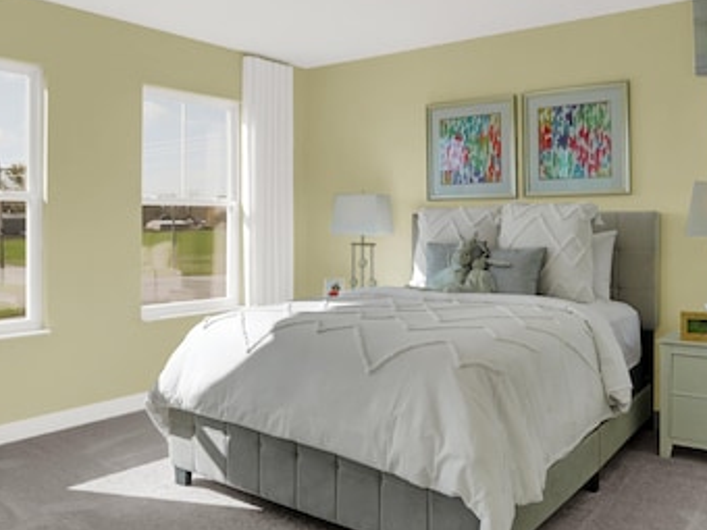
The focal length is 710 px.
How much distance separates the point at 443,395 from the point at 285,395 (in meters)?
0.70

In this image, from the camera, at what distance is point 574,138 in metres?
4.45

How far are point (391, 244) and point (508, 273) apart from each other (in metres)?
1.54

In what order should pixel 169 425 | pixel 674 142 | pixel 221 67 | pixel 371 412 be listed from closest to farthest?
1. pixel 371 412
2. pixel 169 425
3. pixel 674 142
4. pixel 221 67

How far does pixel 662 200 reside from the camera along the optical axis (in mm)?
4170

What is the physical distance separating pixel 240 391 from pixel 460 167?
2.62 metres

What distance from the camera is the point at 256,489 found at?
3019 mm

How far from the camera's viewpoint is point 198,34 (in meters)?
4.77

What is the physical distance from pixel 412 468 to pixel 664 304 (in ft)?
8.05

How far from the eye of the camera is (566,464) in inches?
112

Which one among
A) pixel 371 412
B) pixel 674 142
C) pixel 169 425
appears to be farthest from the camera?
pixel 674 142

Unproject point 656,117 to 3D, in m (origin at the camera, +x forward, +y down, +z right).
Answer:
(4.15, -0.88, 1.79)

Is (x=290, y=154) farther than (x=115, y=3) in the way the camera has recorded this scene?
Yes

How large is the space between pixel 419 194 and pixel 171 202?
1.77 meters

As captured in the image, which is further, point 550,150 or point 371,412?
point 550,150

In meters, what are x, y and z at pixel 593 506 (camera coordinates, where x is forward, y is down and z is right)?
(3.09, 1.01, 1.02)

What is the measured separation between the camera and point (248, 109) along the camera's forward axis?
5.26 m

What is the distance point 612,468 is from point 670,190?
1659 millimetres

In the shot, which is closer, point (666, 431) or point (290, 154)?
point (666, 431)

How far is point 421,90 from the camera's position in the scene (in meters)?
5.17

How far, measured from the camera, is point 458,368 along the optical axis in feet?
7.93

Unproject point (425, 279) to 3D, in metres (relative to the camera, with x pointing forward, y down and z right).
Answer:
(4.42, 0.08, 0.45)

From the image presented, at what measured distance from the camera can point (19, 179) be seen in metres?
4.16
